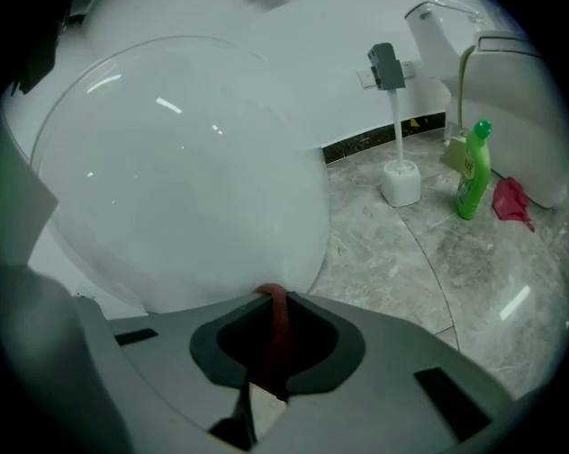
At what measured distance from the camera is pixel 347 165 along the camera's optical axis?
23.13 inches

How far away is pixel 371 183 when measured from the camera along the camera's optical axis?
43.4cm

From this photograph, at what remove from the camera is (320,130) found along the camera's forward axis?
0.589 m

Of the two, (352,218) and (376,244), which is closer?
(376,244)

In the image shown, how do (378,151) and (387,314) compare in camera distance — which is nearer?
(387,314)

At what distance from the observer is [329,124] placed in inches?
22.11

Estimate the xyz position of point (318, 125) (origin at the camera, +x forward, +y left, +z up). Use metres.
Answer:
(0.573, -0.168, 0.508)

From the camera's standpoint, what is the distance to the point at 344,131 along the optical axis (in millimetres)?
575

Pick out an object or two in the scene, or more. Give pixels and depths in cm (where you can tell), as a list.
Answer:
- toilet brush (399,173): 28.0 cm
- green bottle (471,173)
- red cloth (273,331)
- toilet bowl (176,177)

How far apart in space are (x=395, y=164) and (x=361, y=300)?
0.375m

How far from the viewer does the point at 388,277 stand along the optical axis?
234 millimetres

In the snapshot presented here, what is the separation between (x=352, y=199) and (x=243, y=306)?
1.520 feet

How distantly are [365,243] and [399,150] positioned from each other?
264mm

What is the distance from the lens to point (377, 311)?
20.4 cm

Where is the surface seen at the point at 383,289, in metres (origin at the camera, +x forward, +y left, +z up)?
(0.224, -0.200, -0.126)

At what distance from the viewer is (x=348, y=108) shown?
1.616 ft

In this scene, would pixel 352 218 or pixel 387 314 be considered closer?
pixel 387 314

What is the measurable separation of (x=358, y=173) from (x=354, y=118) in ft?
1.025
